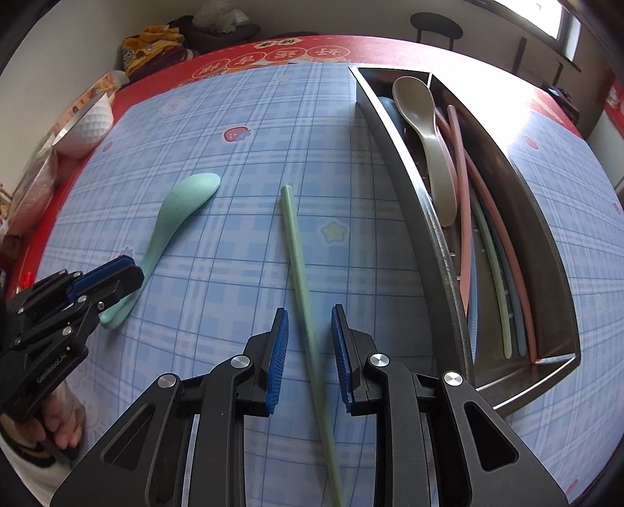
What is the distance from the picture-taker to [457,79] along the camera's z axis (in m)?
0.24

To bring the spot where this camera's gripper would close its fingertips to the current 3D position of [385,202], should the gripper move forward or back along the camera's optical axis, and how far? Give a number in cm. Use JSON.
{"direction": "forward", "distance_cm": 2.7}

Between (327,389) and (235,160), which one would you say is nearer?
(327,389)

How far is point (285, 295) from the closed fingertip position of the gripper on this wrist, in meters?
0.02

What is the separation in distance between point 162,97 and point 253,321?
42.4cm

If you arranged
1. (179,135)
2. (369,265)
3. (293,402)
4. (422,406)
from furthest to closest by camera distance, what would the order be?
(179,135), (369,265), (293,402), (422,406)

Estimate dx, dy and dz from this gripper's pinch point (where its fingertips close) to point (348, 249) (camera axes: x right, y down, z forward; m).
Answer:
(0.023, -0.043, 0.016)

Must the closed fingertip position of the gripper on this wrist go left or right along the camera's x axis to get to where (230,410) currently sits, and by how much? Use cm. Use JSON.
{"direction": "left", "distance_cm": 2.3}

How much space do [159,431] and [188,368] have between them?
9.0 centimetres

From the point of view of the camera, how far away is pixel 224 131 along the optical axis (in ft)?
0.69

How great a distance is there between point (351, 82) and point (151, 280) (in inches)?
11.76

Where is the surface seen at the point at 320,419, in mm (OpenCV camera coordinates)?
(7, 85, 107)

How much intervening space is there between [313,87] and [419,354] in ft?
0.93

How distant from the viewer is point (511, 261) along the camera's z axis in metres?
0.12

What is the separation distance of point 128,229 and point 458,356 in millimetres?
253

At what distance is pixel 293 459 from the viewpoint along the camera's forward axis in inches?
3.87

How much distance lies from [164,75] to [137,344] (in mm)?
590

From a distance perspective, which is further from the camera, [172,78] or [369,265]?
[172,78]

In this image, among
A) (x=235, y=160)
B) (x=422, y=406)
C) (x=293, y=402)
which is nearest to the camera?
(x=422, y=406)

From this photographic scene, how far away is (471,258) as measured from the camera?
0.12 meters

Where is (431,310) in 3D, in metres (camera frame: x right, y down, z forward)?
(0.067, 0.028, 0.118)

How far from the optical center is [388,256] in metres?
0.14

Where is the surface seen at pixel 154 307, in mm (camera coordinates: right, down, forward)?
(-108, 34, 142)

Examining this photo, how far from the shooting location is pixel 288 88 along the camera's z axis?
23.6cm

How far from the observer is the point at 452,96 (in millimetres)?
154

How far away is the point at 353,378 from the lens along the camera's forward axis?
72 millimetres

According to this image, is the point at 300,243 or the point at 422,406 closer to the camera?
the point at 422,406
